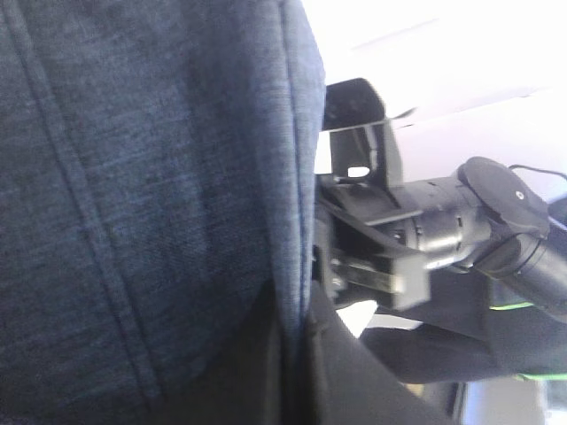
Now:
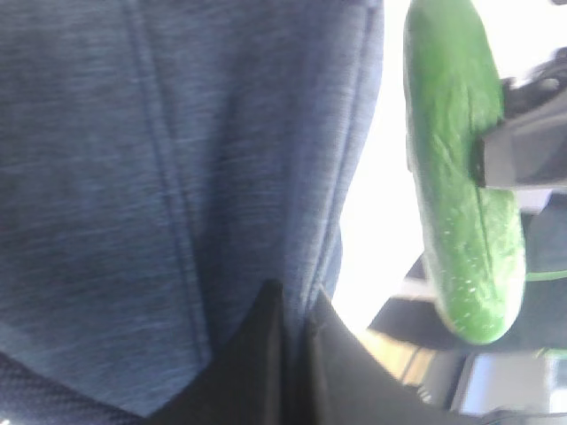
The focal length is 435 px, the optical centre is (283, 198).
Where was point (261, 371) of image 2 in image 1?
on the gripper
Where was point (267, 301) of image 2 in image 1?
on the gripper
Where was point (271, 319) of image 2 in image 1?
on the gripper
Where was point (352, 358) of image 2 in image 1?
on the gripper
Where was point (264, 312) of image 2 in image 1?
on the gripper
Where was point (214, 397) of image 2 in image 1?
on the gripper
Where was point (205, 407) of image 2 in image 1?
on the gripper
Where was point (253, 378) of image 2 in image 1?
on the gripper
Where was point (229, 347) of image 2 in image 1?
on the gripper
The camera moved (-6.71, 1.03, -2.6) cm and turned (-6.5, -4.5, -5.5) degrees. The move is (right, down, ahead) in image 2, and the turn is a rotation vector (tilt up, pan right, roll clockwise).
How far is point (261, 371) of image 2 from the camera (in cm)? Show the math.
Match in image 1: it moves with the camera, so can't triangulate
Estimated depth ≈ 7.5 cm
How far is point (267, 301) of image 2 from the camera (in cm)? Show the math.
Match in image 1: it moves with the camera, so can't triangulate
Estimated depth ≈ 10.2 cm
